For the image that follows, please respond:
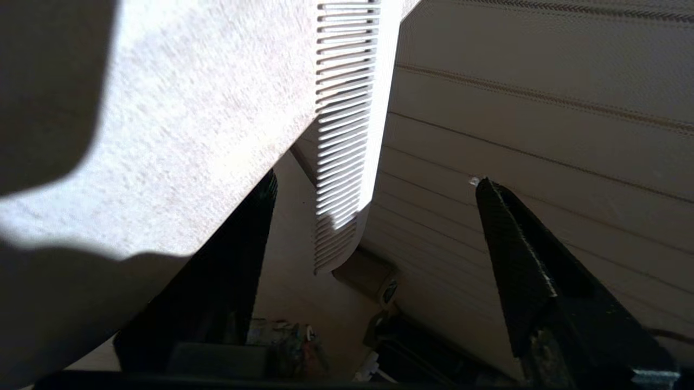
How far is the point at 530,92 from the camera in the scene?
1.427 feet

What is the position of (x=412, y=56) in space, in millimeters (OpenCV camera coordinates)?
(89, -199, 496)

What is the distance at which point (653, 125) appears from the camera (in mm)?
383

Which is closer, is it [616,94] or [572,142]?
[616,94]

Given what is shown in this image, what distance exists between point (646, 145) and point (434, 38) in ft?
0.926

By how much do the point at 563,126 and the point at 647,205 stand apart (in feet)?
0.550

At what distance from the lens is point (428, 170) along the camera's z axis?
0.716 m

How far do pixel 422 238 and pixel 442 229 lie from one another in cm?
12.0

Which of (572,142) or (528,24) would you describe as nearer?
(528,24)

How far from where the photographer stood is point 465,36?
1.393 ft

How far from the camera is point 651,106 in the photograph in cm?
36.9

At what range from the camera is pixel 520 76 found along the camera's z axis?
1.398 feet

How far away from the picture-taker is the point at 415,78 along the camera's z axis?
52.9cm

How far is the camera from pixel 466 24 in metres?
0.411

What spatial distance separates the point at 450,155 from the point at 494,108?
0.154 meters

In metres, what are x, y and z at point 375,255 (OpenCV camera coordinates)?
(0.101, 0.234, 1.395)

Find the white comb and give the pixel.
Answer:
(352, 108)

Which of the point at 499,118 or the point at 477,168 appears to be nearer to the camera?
the point at 499,118
